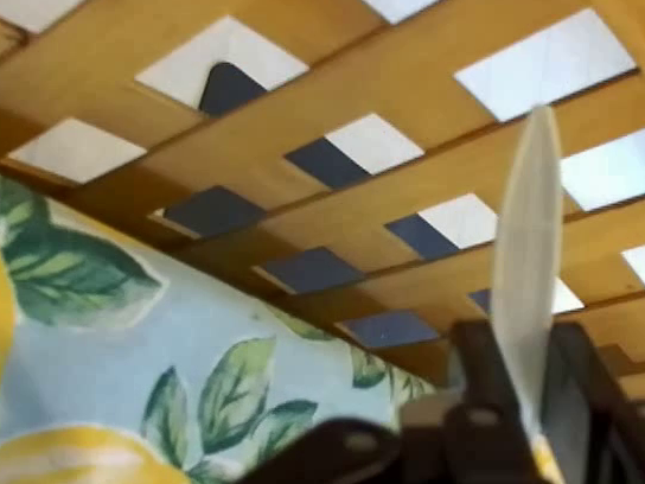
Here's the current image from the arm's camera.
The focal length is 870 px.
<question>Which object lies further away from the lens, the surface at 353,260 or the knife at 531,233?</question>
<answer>the surface at 353,260</answer>
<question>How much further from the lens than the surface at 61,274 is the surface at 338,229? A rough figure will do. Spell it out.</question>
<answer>nine centimetres</answer>
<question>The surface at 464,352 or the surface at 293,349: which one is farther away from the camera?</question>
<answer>the surface at 293,349</answer>
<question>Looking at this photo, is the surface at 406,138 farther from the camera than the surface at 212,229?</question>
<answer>nope</answer>
